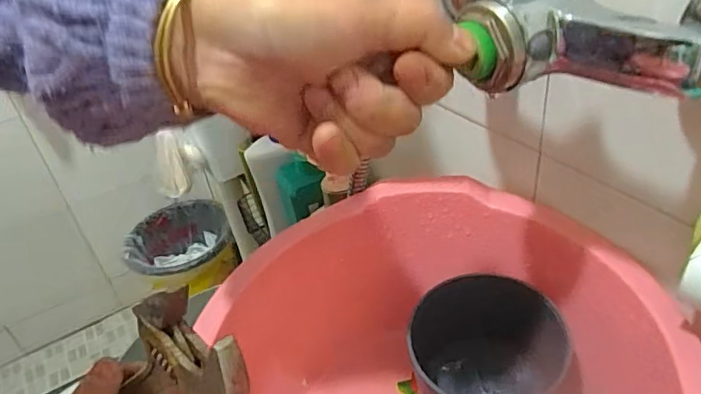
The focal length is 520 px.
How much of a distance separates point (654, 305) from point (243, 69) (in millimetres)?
264

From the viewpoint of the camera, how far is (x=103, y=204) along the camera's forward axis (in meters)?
1.244

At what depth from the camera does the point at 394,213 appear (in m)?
0.399

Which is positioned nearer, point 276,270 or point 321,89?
point 321,89

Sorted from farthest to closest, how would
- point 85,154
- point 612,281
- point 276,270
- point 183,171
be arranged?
point 85,154
point 183,171
point 276,270
point 612,281

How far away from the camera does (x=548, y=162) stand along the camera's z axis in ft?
1.180

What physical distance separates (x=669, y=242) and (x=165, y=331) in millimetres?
288

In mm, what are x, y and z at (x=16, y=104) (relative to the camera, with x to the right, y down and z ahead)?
(-665, -186, 1061)

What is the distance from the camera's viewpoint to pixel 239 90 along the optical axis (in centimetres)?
20.2

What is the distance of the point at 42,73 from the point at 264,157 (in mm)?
407

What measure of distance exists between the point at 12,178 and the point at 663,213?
1251 mm

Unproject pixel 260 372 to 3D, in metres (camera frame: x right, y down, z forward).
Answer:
(-0.064, 0.125, 0.374)

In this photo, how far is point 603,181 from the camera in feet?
1.077

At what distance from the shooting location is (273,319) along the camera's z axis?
0.385 metres

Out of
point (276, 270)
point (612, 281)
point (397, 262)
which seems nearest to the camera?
point (612, 281)

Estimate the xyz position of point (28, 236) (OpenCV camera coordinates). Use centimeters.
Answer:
(-73.9, 9.0, 122.2)

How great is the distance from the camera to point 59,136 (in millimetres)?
1129

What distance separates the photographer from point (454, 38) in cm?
20.5

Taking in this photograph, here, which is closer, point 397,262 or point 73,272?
point 397,262

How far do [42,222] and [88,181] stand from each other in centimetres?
14.6

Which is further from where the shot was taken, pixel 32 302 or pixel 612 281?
pixel 32 302

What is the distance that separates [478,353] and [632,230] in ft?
0.505

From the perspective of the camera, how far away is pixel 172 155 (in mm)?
754
